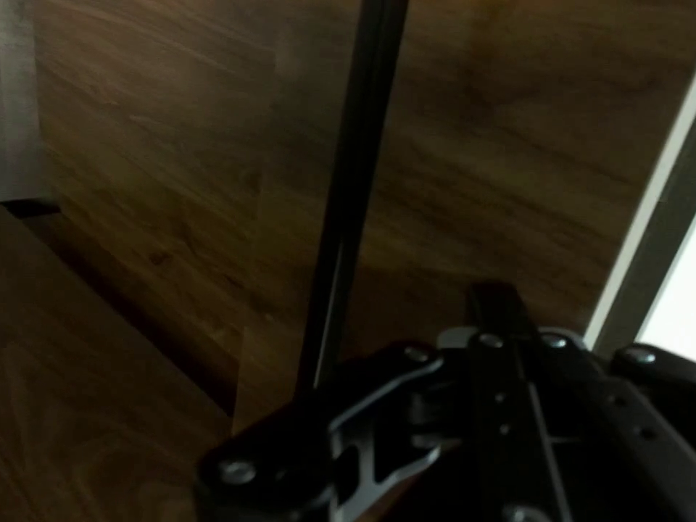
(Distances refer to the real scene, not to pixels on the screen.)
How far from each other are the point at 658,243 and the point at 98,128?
0.588 metres

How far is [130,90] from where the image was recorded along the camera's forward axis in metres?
0.557

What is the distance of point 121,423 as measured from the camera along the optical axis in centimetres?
41.6

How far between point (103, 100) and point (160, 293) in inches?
8.69

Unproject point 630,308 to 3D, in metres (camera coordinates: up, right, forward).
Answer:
(-0.025, 0.150, 0.271)

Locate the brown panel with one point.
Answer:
(505, 182)

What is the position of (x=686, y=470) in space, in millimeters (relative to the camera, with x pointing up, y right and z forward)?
(-30, 49, 73)

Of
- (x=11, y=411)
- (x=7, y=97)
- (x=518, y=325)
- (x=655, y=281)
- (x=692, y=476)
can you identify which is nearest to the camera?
(x=692, y=476)

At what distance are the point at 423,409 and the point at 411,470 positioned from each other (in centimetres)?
1.3

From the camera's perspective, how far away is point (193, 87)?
0.481 meters

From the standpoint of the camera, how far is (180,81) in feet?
1.620

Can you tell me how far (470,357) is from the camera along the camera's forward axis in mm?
117

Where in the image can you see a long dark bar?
[352,182]

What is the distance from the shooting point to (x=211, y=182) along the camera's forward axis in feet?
1.610

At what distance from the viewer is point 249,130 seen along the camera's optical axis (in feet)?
1.451

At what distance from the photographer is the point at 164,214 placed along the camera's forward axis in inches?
21.86

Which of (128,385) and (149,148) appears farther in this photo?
(149,148)

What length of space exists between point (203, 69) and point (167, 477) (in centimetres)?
32.5

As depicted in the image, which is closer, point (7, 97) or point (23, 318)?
point (23, 318)
